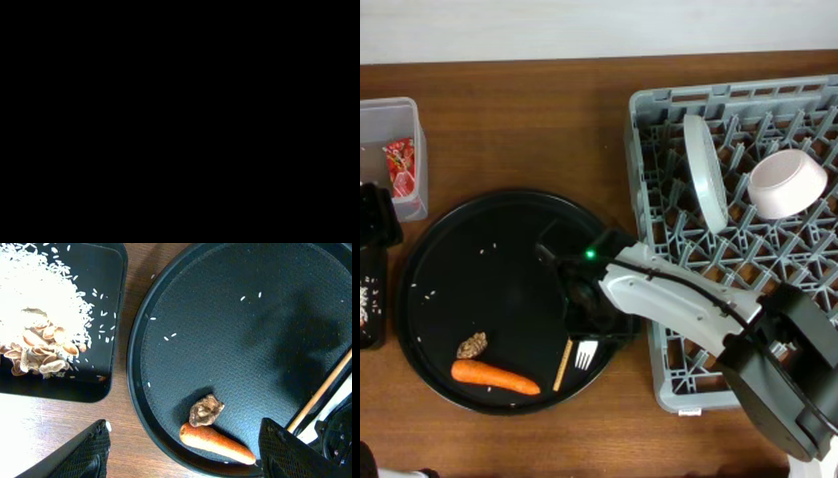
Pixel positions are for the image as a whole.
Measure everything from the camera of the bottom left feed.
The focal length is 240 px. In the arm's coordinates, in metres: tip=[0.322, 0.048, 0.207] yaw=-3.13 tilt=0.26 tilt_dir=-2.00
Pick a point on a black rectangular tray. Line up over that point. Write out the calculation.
Black rectangular tray: pixel (109, 260)
Spot straight below the gripper: (166, 337)
Gap right in the picture ≈ -0.066 m
Gap up in the picture ≈ 0.092 m
Picture right, in the arm's axes = (cos(yaw), sin(yaw)) = (cos(-3.13), sin(-3.13)) = (-1.000, -0.012)
Picture up, in the arm's axes = (-sin(yaw), cos(yaw)) = (0.012, -1.000)
Move = gap right × picture right + gap up × picture up = -0.066 × (-1.000, -0.012) + 0.092 × (0.012, -1.000) = (0.067, -0.091) m
Goal = tip + move = (0.322, 0.048) + (0.067, -0.091) = (0.389, -0.043) m
Distance to move = √(0.067² + (-0.091)²) = 0.113 m
Lined up before the move (within 0.02 m)? 0.113 ≥ 0.02, so no
